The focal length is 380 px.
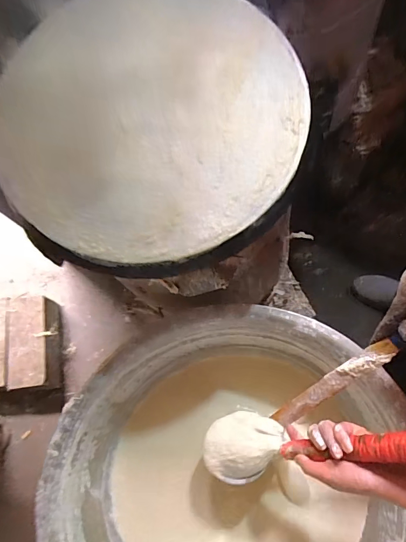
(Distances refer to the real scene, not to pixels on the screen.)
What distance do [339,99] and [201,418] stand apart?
29.81 inches

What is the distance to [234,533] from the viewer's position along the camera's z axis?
0.622m

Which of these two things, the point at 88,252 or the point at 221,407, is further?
the point at 221,407

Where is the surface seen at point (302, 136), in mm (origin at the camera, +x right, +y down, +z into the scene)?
(126, -155, 488)

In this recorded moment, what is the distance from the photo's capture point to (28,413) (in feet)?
4.583

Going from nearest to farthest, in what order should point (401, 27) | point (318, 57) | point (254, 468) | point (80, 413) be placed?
1. point (254, 468)
2. point (80, 413)
3. point (318, 57)
4. point (401, 27)

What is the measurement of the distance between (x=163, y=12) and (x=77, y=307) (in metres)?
1.132

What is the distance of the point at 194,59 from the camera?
1.761 ft

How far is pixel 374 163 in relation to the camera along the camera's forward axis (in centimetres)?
134.7

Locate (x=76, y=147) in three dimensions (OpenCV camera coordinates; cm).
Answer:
(-14.5, -13.8, 52.6)

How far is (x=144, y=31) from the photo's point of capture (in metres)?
0.550

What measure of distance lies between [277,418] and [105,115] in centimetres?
45.1

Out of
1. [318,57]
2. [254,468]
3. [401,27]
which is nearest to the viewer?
[254,468]

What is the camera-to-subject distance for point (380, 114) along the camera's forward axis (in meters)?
1.043

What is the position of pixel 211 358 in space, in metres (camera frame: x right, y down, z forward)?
(0.019, 0.168, 0.695)

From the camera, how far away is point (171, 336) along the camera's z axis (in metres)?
0.602

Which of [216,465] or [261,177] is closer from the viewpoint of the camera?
[261,177]

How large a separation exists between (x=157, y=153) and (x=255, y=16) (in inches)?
9.14

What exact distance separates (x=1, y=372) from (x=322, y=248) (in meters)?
1.226

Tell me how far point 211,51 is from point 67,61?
177 millimetres

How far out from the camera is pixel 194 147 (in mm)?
497

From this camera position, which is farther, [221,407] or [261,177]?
[221,407]

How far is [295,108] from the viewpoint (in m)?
0.501
